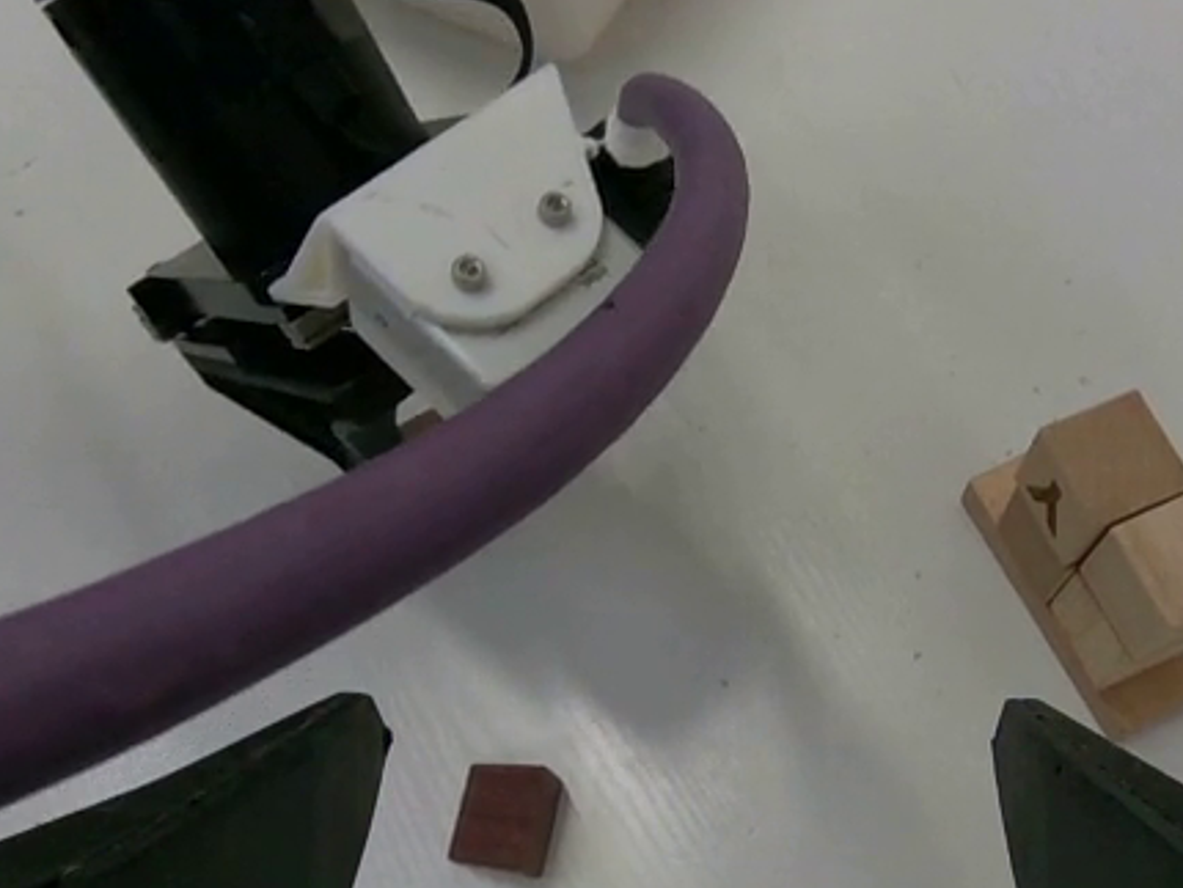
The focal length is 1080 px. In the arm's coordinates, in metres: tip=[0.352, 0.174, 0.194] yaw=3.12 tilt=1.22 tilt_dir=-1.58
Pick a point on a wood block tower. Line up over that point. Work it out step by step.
Wood block tower: at (1126, 556)
Going straight down, the gripper lands at: (720, 856)
Offset right in the picture ≈ 0.102 m
Offset up in the picture ≈ 0.065 m
Picture right, in the arm's axes = (cos(yaw), sin(yaw)) = (cos(3.12), sin(3.12)) = (-1.000, 0.022)
Picture up, in the arm's axes = (-sin(yaw), cos(yaw)) = (-0.022, -1.000)
Move = offset right × picture right + offset up × picture up = 0.102 × (-1.000, 0.022) + 0.065 × (-0.022, -1.000) = (-0.103, -0.063) m
New position = tip + move = (0.352, 0.174) + (-0.103, -0.063) = (0.249, 0.111) m
Distance to move = √((-0.103)² + (-0.063)²) = 0.121 m
Lined up already (within 0.02 m)? 0.121 ≥ 0.02, so no
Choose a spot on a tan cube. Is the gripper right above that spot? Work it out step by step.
Tan cube: at (1101, 465)
Going straight down, the gripper lands at: (720, 856)
Offset right in the picture ≈ 0.098 m
Offset up in the picture ≈ 0.089 m
Picture right, in the arm's axes = (cos(yaw), sin(yaw)) = (cos(3.12), sin(3.12)) = (-1.000, 0.022)
Picture up, in the arm's axes = (-sin(yaw), cos(yaw)) = (-0.022, -1.000)
Move = offset right × picture right + offset up × picture up = 0.098 × (-1.000, 0.022) + 0.089 × (-0.022, -1.000) = (-0.100, -0.087) m
New position = tip + move = (0.352, 0.174) + (-0.100, -0.087) = (0.252, 0.087) m
Distance to move = √((-0.100)² + (-0.087)²) = 0.133 m
Lined up (within 0.02 m)? 0.133 ≥ 0.02, so no
